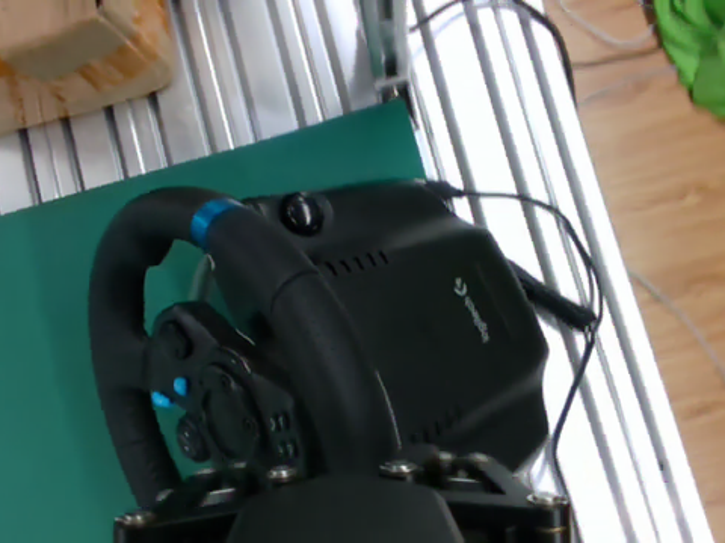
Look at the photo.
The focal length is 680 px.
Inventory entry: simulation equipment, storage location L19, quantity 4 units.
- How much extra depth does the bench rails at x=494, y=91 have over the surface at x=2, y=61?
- Roughly 101 millimeters.
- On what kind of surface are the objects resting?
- A ridged metal tabletop, partly covered by a green mat.
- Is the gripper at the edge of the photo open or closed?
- It cannot be determined with certainty, as the ends of the gripper's fingers are not clearly visible.
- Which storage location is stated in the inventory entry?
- Location L19
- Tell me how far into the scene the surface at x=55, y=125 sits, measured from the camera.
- 589 millimeters, roughly.
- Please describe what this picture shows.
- The picture shows a black Logitech racing wheel with a blue band on its rim, resting on a green mat over a ridged metal table, with a cardboard-coloured block nearby, a wood-look floor to the right, and part of a black gripper at the bottom edge.
